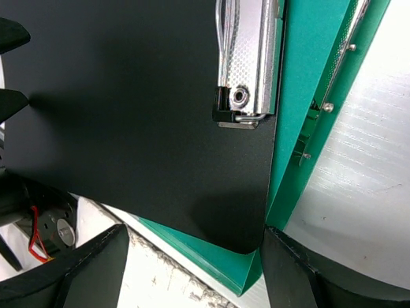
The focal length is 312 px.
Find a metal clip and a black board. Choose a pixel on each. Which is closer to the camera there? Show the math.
Metal clip: pixel (250, 63), depth ≈ 13.5 cm
Black board: pixel (140, 117), depth ≈ 19.8 cm
Comparison: 13.5 < 19.8
Closer: metal clip
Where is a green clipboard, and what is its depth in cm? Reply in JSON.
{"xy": [297, 158], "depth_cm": 14.7}
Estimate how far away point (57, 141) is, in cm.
27.2
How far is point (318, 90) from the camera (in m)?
0.131
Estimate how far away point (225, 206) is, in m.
0.169
